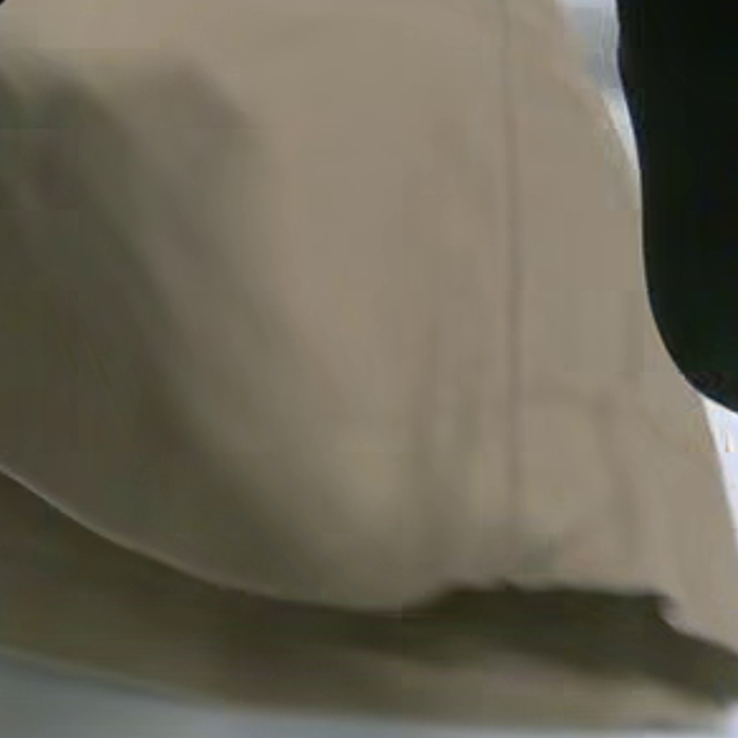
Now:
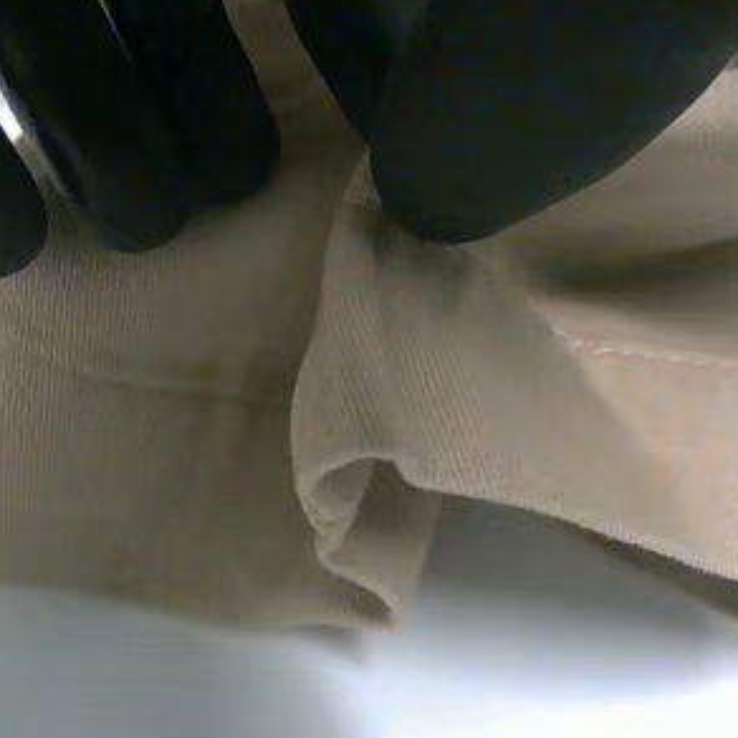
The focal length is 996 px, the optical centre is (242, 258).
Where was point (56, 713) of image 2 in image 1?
out of view
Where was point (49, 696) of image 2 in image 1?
out of view
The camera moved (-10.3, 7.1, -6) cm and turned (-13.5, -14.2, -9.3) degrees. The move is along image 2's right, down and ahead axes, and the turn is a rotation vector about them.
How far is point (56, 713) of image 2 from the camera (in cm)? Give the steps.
Match in image 1: out of view, so can't triangulate
Estimated depth ≈ 27.5 cm
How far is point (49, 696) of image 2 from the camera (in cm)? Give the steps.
Match in image 1: out of view, so can't triangulate
Estimated depth ≈ 27.8 cm
